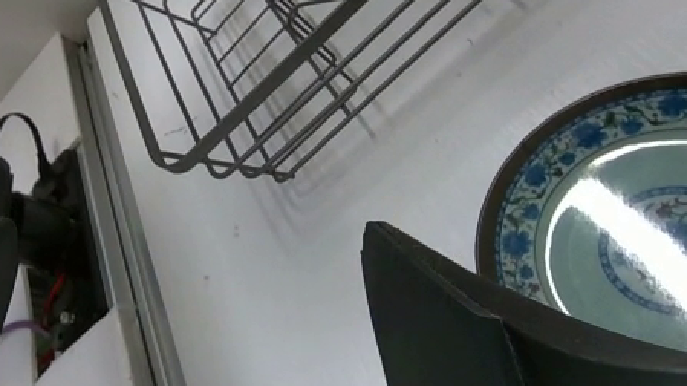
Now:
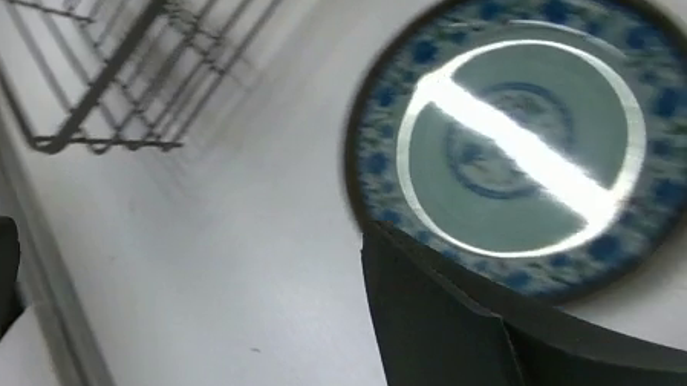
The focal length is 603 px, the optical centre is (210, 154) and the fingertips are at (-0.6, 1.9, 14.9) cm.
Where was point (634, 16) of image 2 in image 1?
out of view
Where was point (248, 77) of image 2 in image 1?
[375, 120]
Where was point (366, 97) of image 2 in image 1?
[515, 172]
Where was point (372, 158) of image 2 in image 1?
[512, 237]
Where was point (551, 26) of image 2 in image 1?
out of view
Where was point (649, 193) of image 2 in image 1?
out of view
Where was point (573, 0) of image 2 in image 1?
out of view
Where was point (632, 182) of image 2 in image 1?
out of view
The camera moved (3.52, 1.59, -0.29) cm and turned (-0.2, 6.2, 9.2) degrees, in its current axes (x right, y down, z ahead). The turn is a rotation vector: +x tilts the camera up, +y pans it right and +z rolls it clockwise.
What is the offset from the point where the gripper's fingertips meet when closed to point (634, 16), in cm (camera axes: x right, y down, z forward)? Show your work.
Same point in image 1: out of view, so can't triangulate
Estimated depth ≈ 23.6 cm
Right of the camera ≈ 16.8 cm
Down from the camera ≈ -5.5 cm
Offset = (right, down, depth) − fingertips = (16.8, -5.5, 23.6) − (-0.6, 1.9, 14.9) = (17.4, -7.4, 8.7) cm
Would the fingertips close on that exact spot? no
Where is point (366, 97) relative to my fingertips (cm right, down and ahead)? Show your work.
Same point in image 1: (515, 172)
Lens distortion: small
Without the rotation = (515, 172) rotated by (0.2, -6.2, -9.2) degrees = (436, 127)
Shift in x = 436 − 366 = 70 px
Pixels from centre = 436 − 210 = 226 px
Depth = (focal length × move right − pixels from centre × move ahead) ÷ shift = (603 × 3.52 − 226 × (-0.29)) ÷ 70 = (2122.56 − (-65.54)) ÷ 70 = 2188.1 ÷ 70 = 31.3 cm
Right of the camera = (x − centre x) × depth ÷ focal length = (366 − 210) × 31.3 ÷ 603 = 8.1 cm
Down from the camera = (y − centre y) × depth ÷ focal length = (97 − 154) × 31.3 ÷ 603 = -3.0 cm
Offset = (right, down, depth) − fingertips = (8.1, -3.0, 31.3) − (-0.6, 1.9, 14.9) = (8.7, -4.9, 16.4) cm
Would the fingertips close on that exact spot? no
